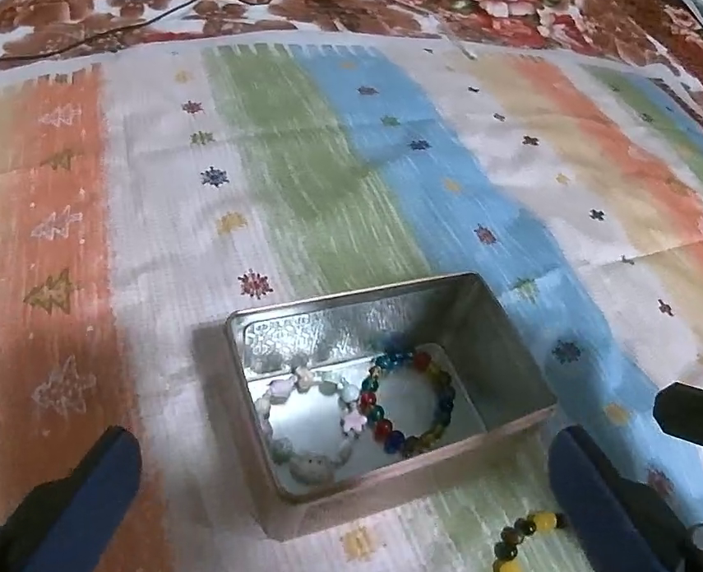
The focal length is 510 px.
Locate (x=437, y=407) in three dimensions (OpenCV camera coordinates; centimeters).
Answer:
(5.0, 7.1, 28.8)

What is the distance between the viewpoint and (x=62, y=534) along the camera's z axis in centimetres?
6.9

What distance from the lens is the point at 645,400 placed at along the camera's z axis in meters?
0.30

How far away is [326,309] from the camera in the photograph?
0.820ft

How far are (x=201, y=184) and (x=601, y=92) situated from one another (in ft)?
2.09

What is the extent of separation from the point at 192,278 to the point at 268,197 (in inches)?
3.86

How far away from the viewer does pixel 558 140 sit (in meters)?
0.53

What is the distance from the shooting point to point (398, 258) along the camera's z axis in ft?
1.20

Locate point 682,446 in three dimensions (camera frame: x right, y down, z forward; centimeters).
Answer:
(23.0, 11.0, 28.3)

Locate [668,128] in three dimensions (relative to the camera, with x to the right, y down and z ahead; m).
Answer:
(0.512, -0.254, 0.671)

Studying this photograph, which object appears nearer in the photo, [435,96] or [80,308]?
[80,308]

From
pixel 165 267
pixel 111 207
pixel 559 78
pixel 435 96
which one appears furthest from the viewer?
pixel 559 78

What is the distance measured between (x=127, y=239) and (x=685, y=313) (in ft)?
1.53

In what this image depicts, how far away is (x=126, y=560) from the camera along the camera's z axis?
197 mm

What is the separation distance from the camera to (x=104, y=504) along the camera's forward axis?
8.6cm

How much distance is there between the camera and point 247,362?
10.24 inches

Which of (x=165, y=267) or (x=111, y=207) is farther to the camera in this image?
(x=111, y=207)

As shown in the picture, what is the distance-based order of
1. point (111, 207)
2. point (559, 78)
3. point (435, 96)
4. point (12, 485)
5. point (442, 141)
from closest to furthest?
point (12, 485) → point (111, 207) → point (442, 141) → point (435, 96) → point (559, 78)

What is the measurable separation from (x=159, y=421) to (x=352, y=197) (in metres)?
0.23

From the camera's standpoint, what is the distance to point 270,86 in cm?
48.9

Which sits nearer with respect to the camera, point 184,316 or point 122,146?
point 184,316

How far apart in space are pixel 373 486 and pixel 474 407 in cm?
11.3

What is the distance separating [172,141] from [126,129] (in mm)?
50
